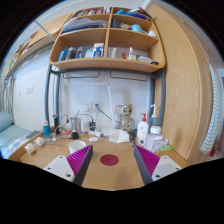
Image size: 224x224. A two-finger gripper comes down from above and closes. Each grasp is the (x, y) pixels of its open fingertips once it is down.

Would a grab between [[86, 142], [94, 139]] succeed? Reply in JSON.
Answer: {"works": false, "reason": "finger_hits_object"}

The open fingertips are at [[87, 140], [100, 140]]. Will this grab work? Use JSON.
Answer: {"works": true}

